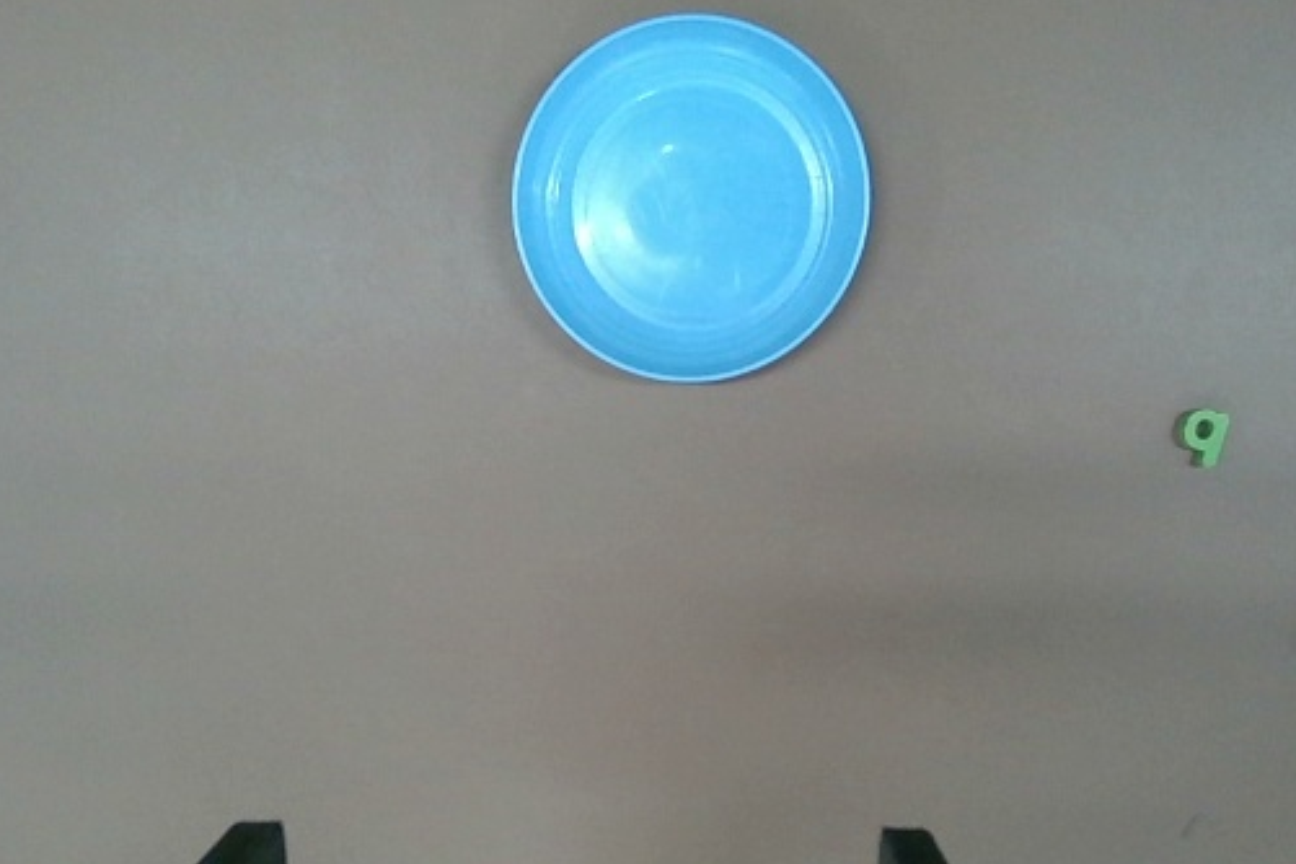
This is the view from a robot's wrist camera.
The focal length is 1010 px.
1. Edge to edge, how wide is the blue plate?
20.1 centimetres.
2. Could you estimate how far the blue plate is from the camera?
57.5 centimetres.
